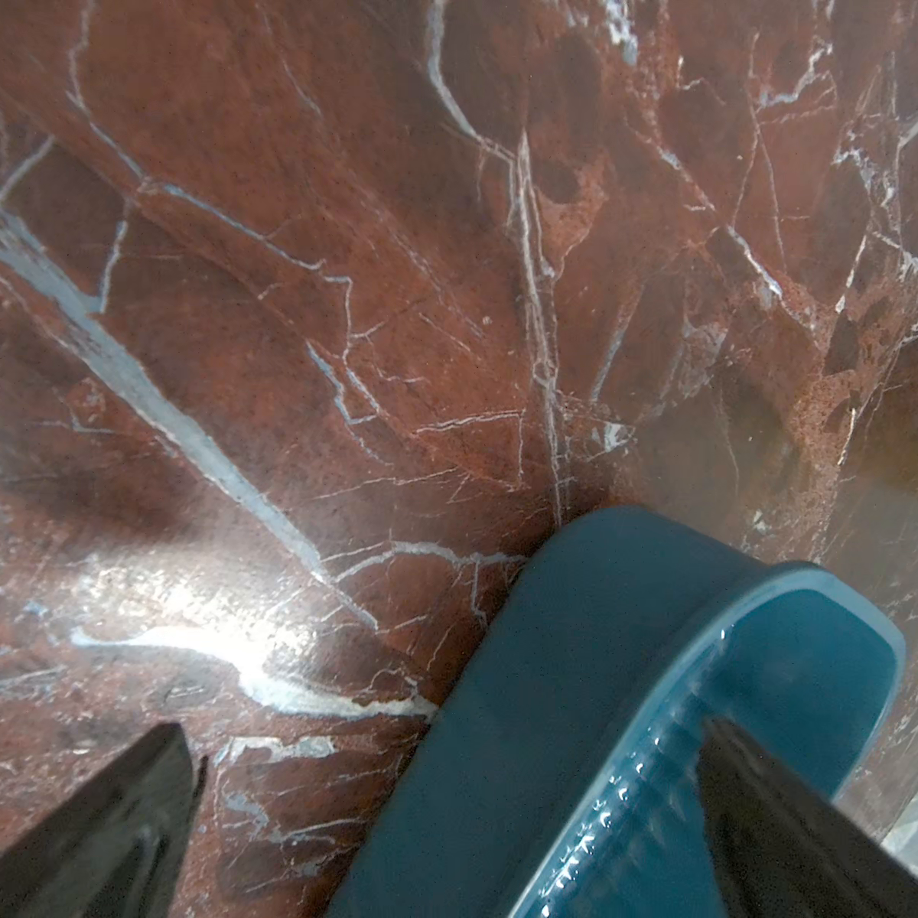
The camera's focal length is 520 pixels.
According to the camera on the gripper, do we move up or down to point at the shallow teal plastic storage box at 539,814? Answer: In the picture, down.
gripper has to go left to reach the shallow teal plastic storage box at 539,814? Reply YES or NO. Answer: NO
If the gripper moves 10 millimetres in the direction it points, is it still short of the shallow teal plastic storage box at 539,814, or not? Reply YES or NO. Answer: YES
